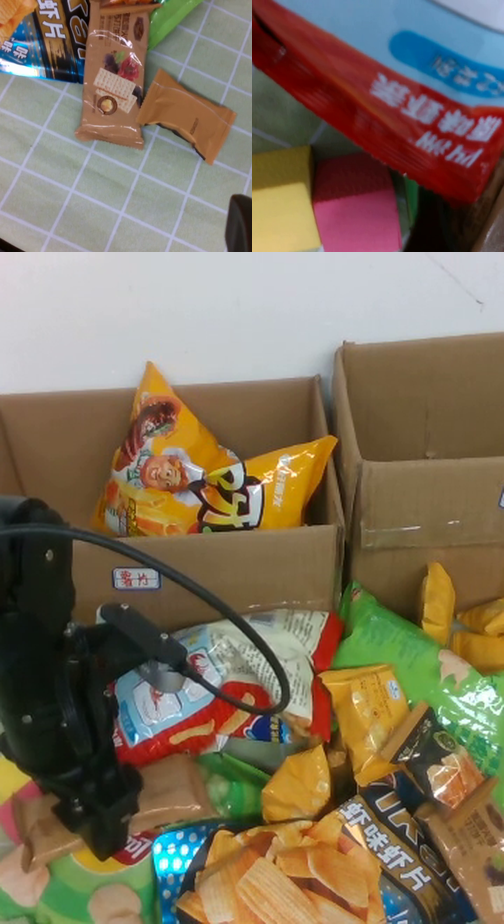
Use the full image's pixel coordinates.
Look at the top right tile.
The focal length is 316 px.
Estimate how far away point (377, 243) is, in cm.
14.5
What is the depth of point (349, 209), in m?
0.139
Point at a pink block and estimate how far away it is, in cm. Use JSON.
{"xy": [354, 209], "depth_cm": 13.9}
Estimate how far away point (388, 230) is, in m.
0.144
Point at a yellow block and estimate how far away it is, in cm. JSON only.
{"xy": [267, 205], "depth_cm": 13.2}
